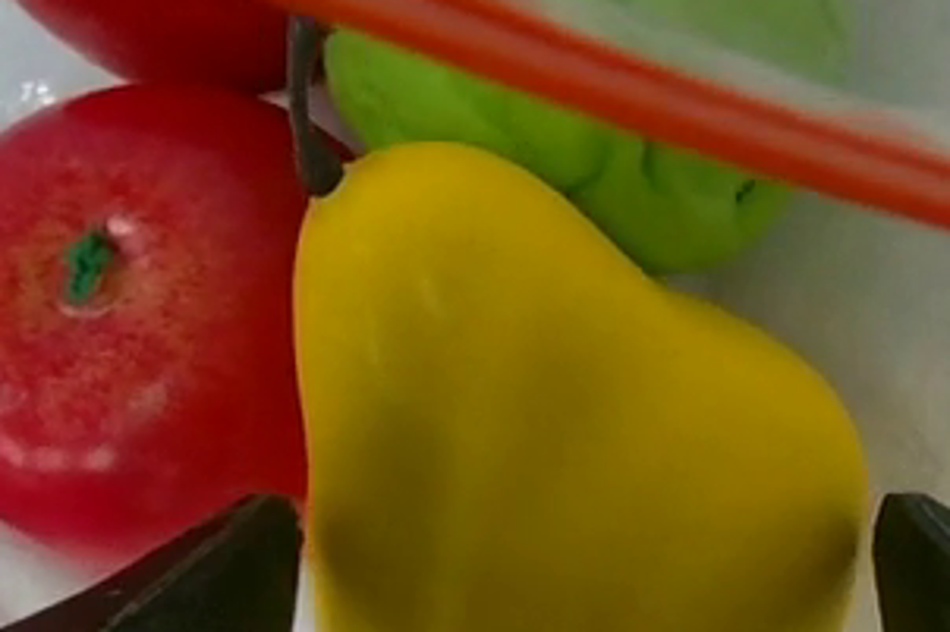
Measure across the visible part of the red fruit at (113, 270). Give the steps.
True size ≈ 6.5 cm
Opposite edges: (113, 89), (113, 558)
Size in the image = 558 - 89 = 469 px
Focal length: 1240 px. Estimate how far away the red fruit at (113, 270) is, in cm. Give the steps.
Depth = focal length × true size / size in the image = 1240 × 6.5 / 469 = 17.2 cm
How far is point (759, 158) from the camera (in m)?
0.16
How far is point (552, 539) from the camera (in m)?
0.13
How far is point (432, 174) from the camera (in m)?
0.13
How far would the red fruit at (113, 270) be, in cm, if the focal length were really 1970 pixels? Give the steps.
Depth = focal length × true size / size in the image = 1970 × 6.5 / 469 = 27.3 cm
